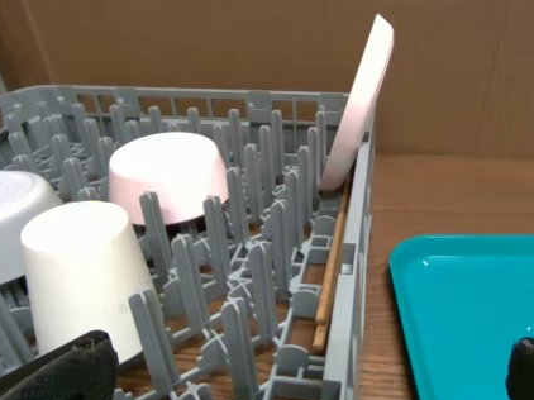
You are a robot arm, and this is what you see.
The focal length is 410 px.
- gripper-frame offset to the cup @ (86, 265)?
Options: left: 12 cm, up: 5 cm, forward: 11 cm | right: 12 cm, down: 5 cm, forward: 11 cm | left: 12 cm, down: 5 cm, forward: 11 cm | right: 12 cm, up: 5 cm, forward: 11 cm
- left: 12 cm, down: 5 cm, forward: 11 cm
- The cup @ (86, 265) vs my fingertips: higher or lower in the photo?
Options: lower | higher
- higher
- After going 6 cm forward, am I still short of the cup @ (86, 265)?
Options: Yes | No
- Yes
